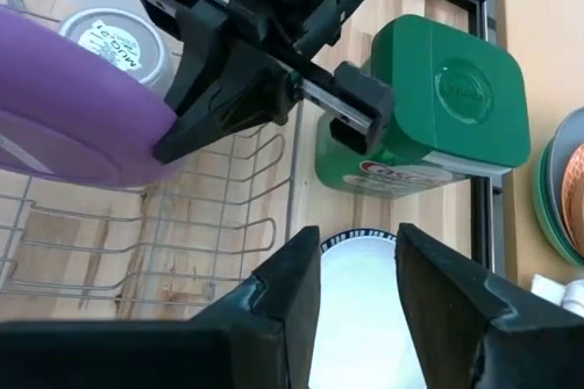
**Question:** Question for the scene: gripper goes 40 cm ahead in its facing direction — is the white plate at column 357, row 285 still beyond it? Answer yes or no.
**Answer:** no

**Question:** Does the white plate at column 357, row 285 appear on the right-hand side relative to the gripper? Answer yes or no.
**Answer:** yes

